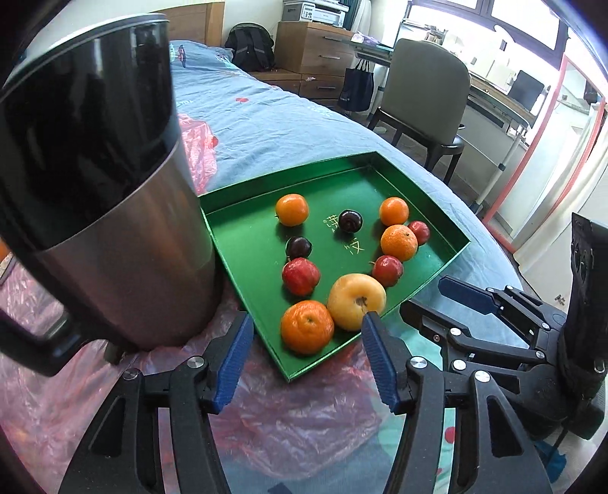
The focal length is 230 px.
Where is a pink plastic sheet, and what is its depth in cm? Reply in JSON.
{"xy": [285, 431], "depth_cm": 14.5}
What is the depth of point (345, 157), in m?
0.335
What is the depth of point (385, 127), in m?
1.787
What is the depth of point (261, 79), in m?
1.157
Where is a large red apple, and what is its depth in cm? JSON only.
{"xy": [300, 275], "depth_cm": 21.0}
